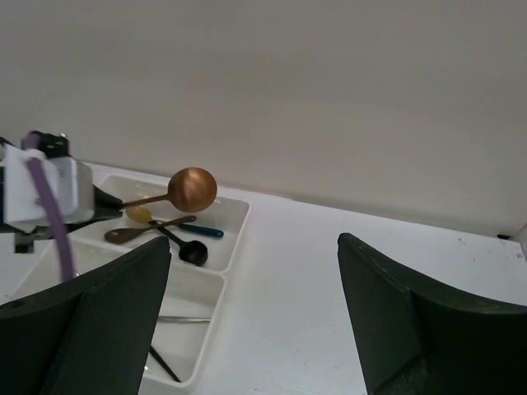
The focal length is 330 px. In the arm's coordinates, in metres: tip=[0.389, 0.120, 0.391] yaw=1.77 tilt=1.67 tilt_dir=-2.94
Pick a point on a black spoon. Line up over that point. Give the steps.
Black spoon: at (193, 251)
Where the gripper would land: below the picture
Offset right in the picture ≈ -0.106 m
Offset up in the picture ≈ 0.231 m
Picture right, in the arm's axes = (cos(yaw), sin(yaw)) = (cos(1.77), sin(1.77)) = (-0.198, 0.980)
Picture up, in the arm's axes = (-sin(yaw), cos(yaw)) = (-0.980, -0.198)
Move = offset right × picture right + offset up × picture up = -0.106 × (-0.198, 0.980) + 0.231 × (-0.980, -0.198) = (-0.205, -0.150) m
New position = tip + move = (0.389, 0.120) + (-0.205, -0.150) = (0.184, -0.030) m
Distance to move = √((-0.205)² + (-0.150)²) = 0.254 m
Lined up already (within 0.02 m)? 0.254 ≥ 0.02, so no
